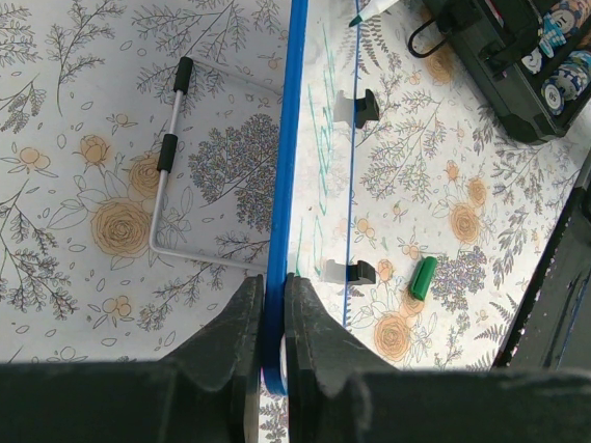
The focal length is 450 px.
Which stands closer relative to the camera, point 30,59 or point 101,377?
point 101,377

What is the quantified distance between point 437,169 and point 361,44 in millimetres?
143

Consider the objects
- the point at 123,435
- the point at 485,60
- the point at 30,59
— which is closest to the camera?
the point at 123,435

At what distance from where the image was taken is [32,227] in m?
0.27

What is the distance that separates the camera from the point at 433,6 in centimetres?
47.2

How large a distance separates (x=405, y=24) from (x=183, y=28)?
24.0cm

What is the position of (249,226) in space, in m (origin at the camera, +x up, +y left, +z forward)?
(-0.004, 0.035, 0.339)

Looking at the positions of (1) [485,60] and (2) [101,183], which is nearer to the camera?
(2) [101,183]

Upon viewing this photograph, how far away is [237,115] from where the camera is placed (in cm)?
35.2

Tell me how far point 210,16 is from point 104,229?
19.2 centimetres

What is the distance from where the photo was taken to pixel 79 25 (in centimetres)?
30.6

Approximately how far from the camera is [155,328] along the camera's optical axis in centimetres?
29.3

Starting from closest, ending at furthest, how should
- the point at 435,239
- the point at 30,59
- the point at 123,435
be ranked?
the point at 123,435 < the point at 30,59 < the point at 435,239

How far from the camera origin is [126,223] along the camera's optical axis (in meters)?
0.30

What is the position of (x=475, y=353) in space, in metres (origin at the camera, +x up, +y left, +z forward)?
(-0.127, -0.172, 0.428)

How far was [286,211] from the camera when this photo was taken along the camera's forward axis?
0.14 m

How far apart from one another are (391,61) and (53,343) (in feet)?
1.25

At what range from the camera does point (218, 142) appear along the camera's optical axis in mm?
340

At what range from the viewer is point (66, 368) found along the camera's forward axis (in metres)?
0.03

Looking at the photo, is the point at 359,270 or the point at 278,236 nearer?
the point at 278,236

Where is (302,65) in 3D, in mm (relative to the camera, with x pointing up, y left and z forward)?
(56, -3, 162)

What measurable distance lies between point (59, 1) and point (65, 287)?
195mm

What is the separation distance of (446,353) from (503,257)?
0.13m
